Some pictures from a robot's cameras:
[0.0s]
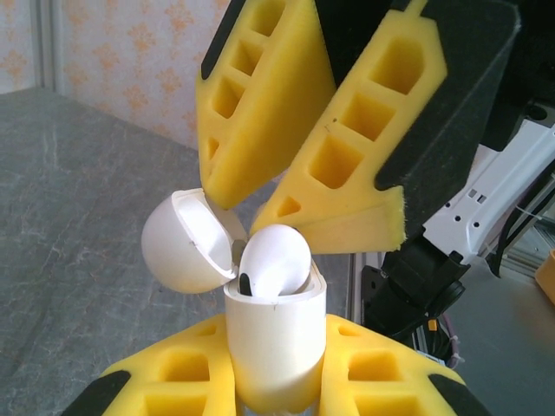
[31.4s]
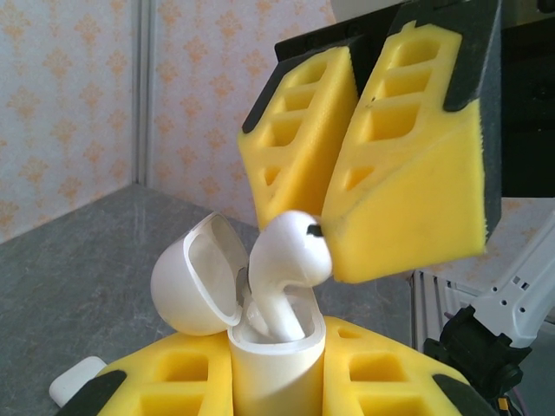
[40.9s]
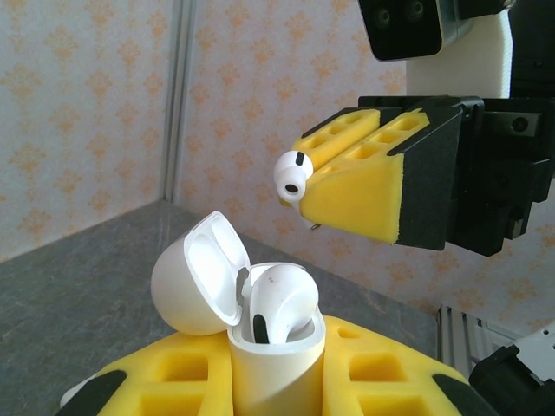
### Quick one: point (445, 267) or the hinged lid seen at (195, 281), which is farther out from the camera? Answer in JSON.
{"value": "point (445, 267)"}

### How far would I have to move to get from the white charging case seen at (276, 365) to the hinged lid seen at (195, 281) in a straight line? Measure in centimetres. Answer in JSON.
{"value_cm": 2.2}

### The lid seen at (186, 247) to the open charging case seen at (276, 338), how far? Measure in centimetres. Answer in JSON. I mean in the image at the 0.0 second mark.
{"value_cm": 2.3}

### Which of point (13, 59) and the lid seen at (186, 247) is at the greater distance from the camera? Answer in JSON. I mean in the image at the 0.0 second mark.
{"value": "point (13, 59)"}

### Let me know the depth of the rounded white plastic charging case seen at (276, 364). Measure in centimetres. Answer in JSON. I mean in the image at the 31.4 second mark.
{"value_cm": 6.5}

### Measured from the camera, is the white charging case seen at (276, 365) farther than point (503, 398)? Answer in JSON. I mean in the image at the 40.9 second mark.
{"value": false}

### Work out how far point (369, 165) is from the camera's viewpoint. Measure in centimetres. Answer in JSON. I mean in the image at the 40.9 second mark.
{"value_cm": 12.0}

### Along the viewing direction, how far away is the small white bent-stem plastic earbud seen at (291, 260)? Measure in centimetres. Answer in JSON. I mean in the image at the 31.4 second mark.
{"value_cm": 6.0}

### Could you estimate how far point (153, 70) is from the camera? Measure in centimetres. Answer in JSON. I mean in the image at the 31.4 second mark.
{"value_cm": 79.2}

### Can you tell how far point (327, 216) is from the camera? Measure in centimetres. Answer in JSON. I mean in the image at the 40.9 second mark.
{"value_cm": 12.8}

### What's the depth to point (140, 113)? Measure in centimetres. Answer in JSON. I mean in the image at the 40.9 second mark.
{"value_cm": 76.6}

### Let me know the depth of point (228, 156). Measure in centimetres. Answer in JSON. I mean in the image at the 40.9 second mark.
{"value_cm": 83.7}

